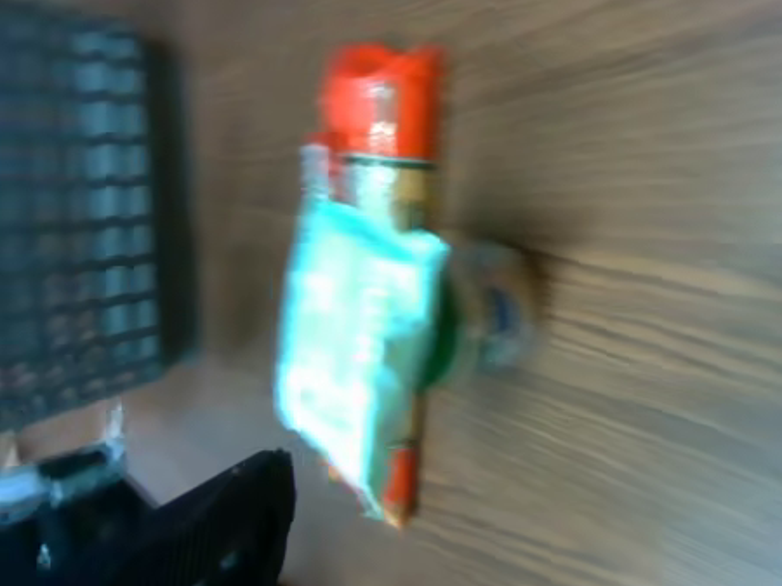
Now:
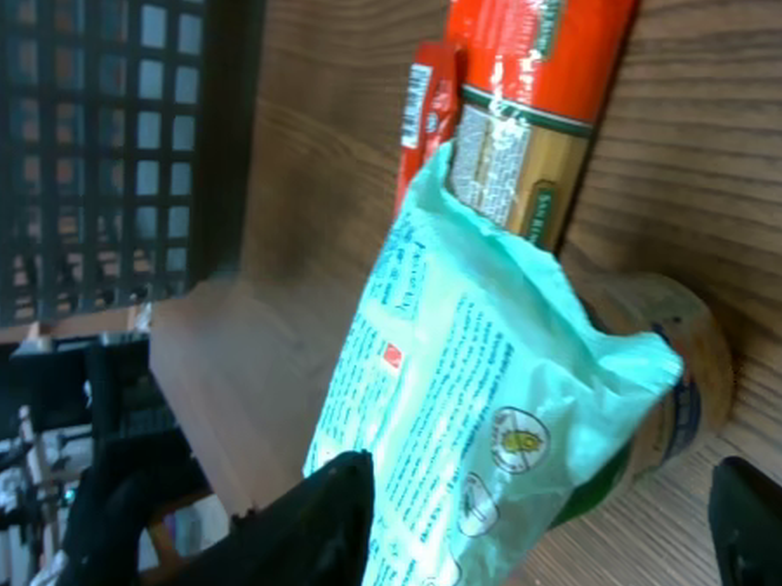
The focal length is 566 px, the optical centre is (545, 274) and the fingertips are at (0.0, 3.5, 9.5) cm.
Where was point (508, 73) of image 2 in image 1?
[367, 138]
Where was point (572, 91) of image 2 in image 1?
[414, 141]
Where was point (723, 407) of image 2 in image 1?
[534, 307]
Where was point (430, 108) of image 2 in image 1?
[322, 170]
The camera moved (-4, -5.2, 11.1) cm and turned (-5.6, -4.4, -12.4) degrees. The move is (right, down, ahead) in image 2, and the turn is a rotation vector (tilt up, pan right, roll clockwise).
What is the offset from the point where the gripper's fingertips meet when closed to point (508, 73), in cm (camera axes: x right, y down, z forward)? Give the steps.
Same point in image 1: (367, 138)
Lens distortion: small
Corrected for the turn = (367, 138) rotated by (5.6, 4.4, 12.4) degrees = (448, 50)
Parallax in x = 448 − 508 = -60 px
Pixels from centre = 448 − 545 = -97 px
Depth = (focal length × move right − pixels from centre × move ahead) ÷ parallax = (566 × (-4) − (-97) × 11.1) ÷ (-60) = (-2264 − (-1076.7)) ÷ (-60) = -1187.3 ÷ (-60) = 19.8 cm
Right of the camera = (x − centre x) × depth ÷ focal length = (508 − 545) × 19.8 ÷ 566 = -1.3 cm
Down from the camera = (y − centre y) × depth ÷ focal length = (73 − 274) × 19.8 ÷ 566 = -7.0 cm
Offset = (right, down, depth) − fingertips = (-1.3, -7.0, 19.8) − (0.0, 3.5, 9.5) = (-1.3, -10.5, 10.3) cm
Would closing now pinch that exact spot? no
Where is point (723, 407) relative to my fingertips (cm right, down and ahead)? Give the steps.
Same point in image 1: (534, 307)
Lens distortion: small
Corrected for the turn = (534, 307) rotated by (5.6, 4.4, 12.4) degrees = (576, 254)
Parallax in y = 254 − 407 = -153 px
Pixels from centre = 254 − 274 = -20 px
Depth = (focal length × move down − pixels from centre × move ahead) ÷ parallax = (566 × (-5.2) − (-20) × 11.1) ÷ (-153) = (-2943.2 − (-222)) ÷ (-153) = -2721.2 ÷ (-153) = 17.8 cm
Right of the camera = (x − centre x) × depth ÷ focal length = (723 − 545) × 17.8 ÷ 566 = 5.6 cm
Down from the camera = (y − centre y) × depth ÷ focal length = (407 − 274) × 17.8 ÷ 566 = 4.2 cm
Offset = (right, down, depth) − fingertips = (5.6, 4.2, 17.8) − (0.0, 3.5, 9.5) = (5.6, 0.7, 8.3) cm
Would closing now pinch that exact spot? no
